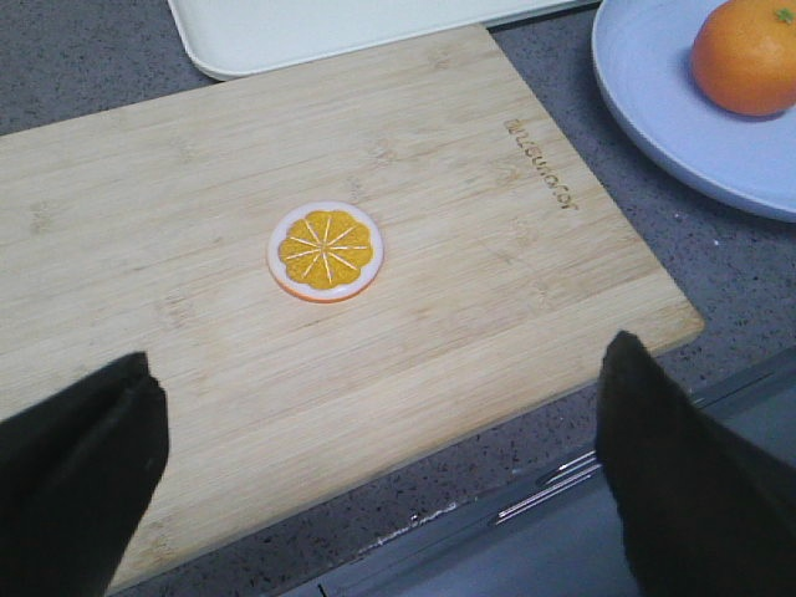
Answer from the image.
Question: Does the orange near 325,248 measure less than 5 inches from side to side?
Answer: Yep

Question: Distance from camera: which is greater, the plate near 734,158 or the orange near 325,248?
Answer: The plate

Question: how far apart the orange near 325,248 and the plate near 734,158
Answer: 9.8 inches

